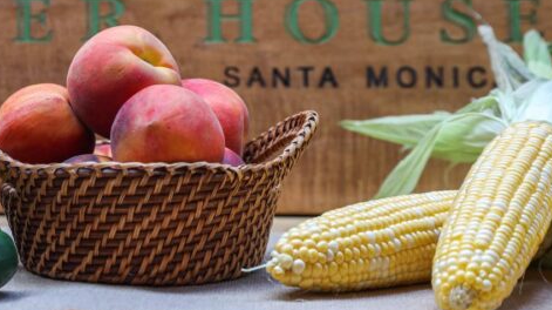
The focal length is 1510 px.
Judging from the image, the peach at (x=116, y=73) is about 70mm long.
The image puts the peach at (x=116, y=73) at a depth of 968mm.
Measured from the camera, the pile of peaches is 950mm away.
